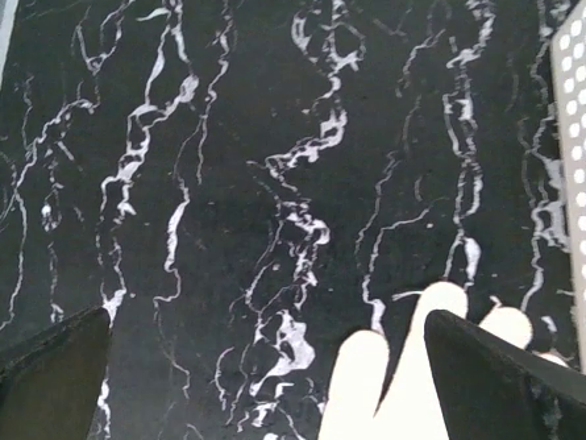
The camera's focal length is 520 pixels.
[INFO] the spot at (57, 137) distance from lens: 36.8 cm.
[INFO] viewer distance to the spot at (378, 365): 32.5 cm.
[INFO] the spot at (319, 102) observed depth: 36.7 cm.
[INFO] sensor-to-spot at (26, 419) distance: 9.5 cm.
